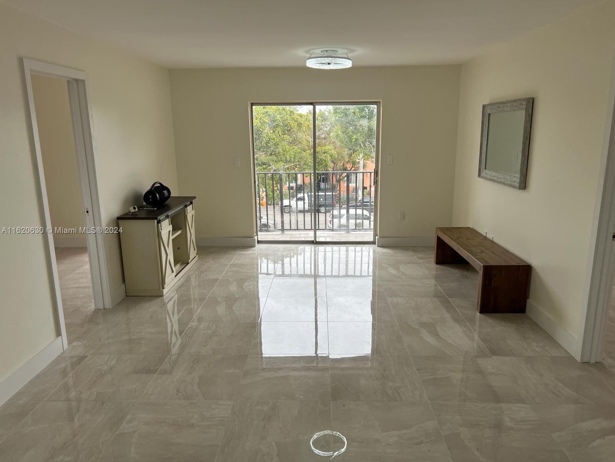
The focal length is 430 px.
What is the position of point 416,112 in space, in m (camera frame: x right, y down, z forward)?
(1.40, -1.53, 5.50)

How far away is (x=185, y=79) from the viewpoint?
5.49m

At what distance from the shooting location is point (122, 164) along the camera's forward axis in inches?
162

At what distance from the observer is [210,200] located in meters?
5.86

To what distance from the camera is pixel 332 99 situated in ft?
18.0

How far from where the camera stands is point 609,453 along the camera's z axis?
208 cm

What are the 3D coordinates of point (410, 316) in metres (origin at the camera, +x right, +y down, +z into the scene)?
(0.88, 0.73, 3.65)

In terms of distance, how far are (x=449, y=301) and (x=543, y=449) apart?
6.31ft

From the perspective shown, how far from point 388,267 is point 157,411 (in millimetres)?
3176

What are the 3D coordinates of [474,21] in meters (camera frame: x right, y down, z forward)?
(1.22, -1.53, 3.13)

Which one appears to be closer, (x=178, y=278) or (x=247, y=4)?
(x=247, y=4)

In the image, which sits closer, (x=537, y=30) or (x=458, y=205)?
(x=537, y=30)

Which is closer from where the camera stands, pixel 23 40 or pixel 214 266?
pixel 23 40

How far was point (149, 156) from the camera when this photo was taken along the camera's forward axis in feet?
15.8

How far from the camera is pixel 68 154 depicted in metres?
5.84

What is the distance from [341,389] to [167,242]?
239 centimetres

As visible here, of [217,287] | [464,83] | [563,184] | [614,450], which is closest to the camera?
[614,450]

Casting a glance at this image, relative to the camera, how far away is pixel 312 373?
2.78 meters

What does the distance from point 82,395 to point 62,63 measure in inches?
92.2

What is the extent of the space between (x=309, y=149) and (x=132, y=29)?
2923 mm

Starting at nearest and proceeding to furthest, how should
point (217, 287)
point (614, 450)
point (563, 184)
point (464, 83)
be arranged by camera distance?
point (614, 450) → point (563, 184) → point (217, 287) → point (464, 83)

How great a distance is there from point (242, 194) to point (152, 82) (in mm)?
1751

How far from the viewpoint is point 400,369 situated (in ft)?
9.25
